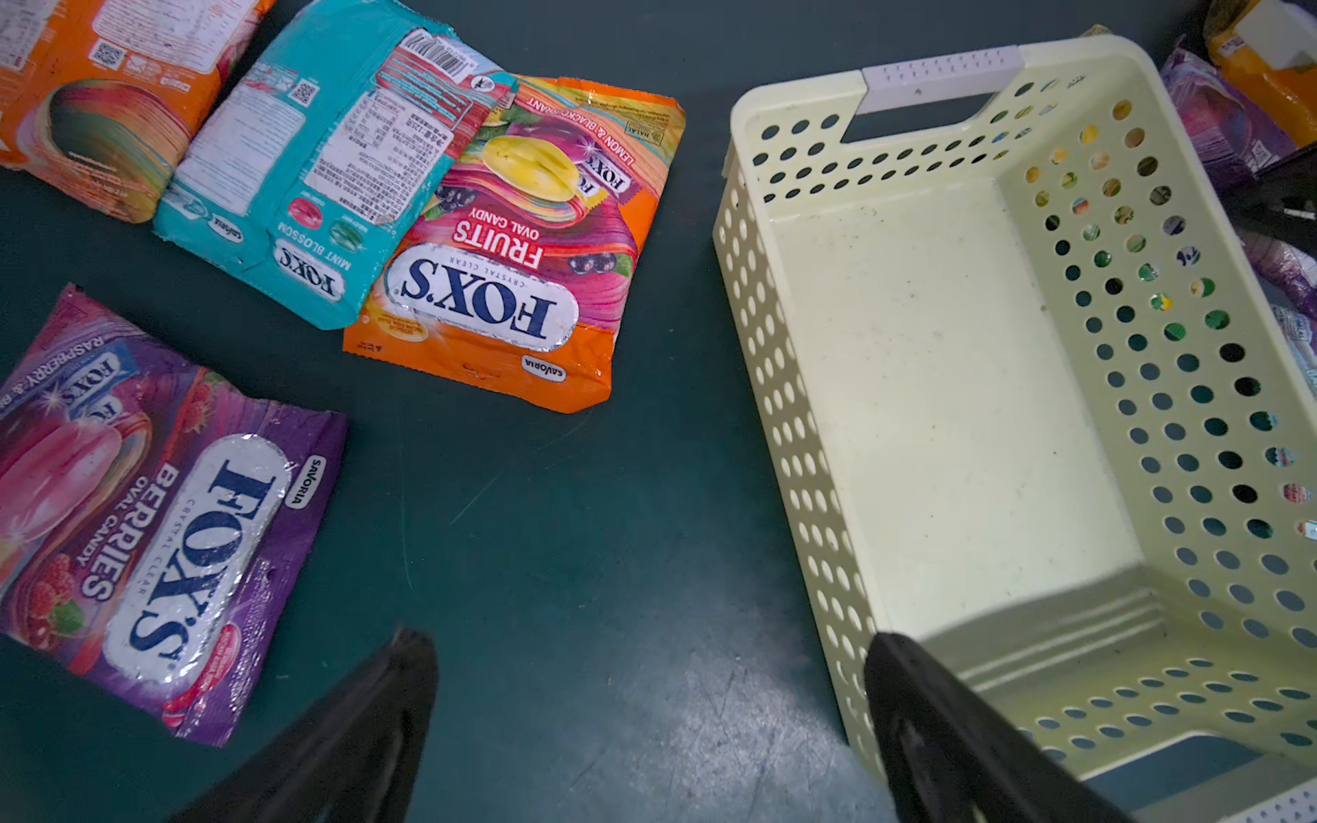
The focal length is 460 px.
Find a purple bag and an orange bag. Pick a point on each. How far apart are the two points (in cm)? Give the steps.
Purple bag: pixel (167, 481), depth ≈ 19.2 cm
Orange bag: pixel (496, 301), depth ≈ 22.9 cm
Difference across the image ≈ 14.7 cm
Depth difference = 22.9 - 19.2 = 3.7 cm
Total distance = √(difference across the image² + depth difference²) = √(14.7² + 3.7²) = 15.2 cm
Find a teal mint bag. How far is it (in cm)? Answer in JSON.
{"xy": [309, 175], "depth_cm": 22.8}
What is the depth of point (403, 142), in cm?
23.2
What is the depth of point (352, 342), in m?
0.237
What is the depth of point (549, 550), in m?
0.230
